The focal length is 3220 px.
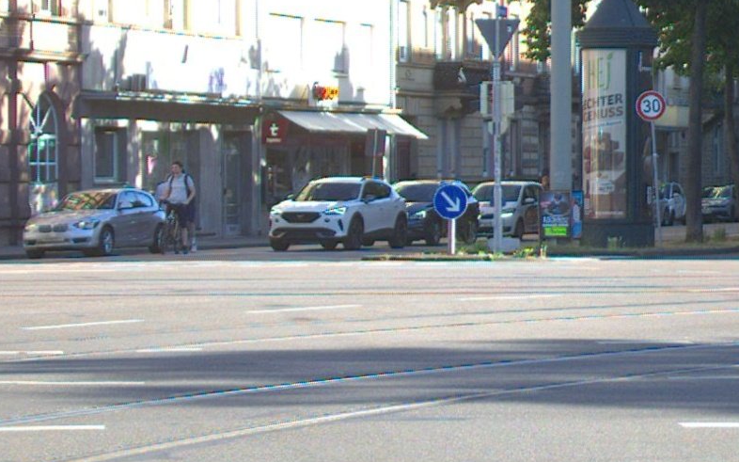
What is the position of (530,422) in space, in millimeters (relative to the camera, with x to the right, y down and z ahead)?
(856, 1006, 17097)

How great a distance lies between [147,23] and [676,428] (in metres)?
62.8

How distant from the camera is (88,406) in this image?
713 inches

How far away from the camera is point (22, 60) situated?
2885 inches

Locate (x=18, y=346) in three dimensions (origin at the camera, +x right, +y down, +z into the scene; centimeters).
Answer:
(-256, 84, 2371)

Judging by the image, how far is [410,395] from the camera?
1879cm

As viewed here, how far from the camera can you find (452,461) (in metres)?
14.9

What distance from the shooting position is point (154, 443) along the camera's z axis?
51.5 feet

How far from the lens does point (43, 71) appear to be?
74031 mm

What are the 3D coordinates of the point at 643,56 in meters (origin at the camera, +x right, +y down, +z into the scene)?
(5.53, -3.48, 64.79)

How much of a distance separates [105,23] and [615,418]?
60245mm

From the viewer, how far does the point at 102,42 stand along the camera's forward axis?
76.9 metres

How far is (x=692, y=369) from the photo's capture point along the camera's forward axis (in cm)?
2088

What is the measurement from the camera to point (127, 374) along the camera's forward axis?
2039 cm
